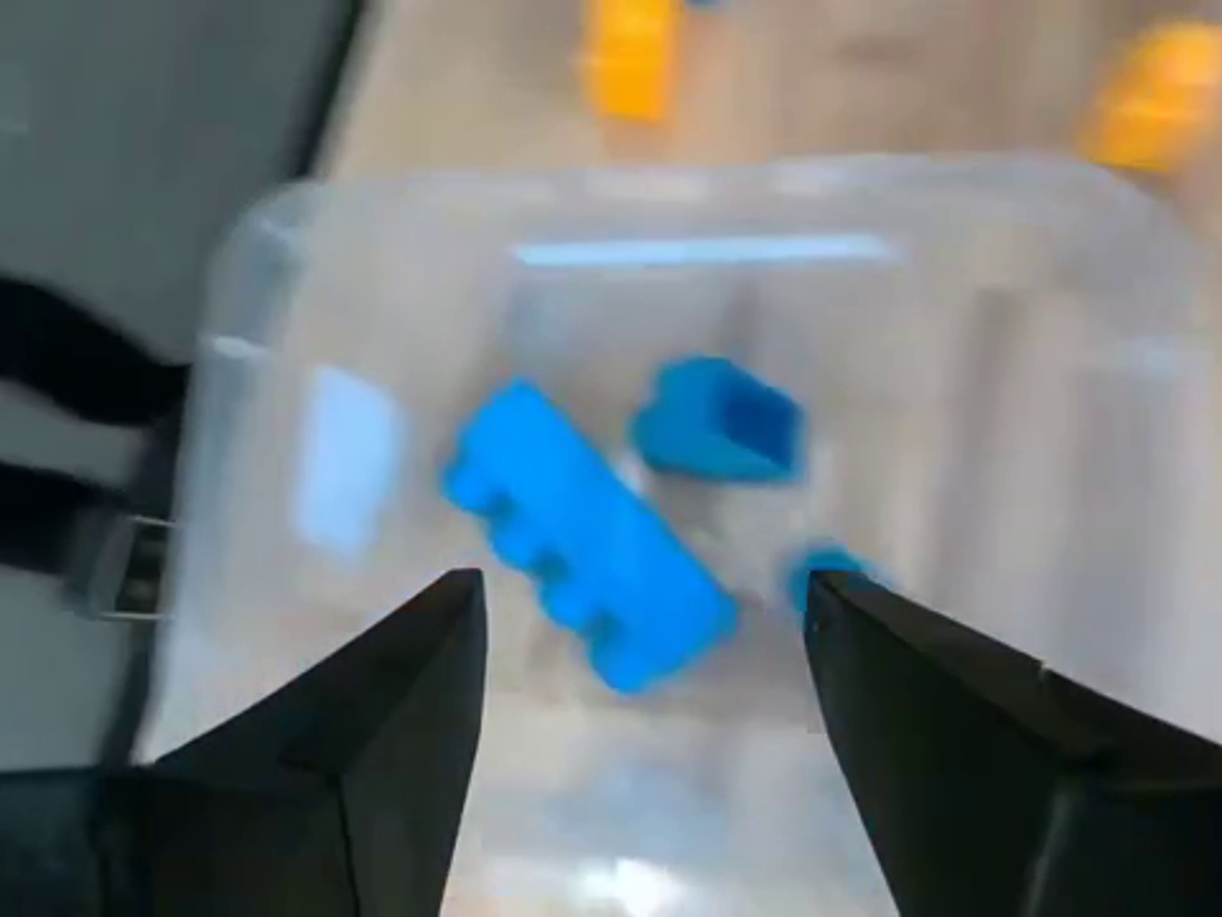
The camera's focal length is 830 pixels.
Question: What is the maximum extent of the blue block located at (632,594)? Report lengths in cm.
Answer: About 12.9 cm

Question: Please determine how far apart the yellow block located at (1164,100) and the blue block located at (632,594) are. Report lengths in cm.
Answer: About 27.9 cm

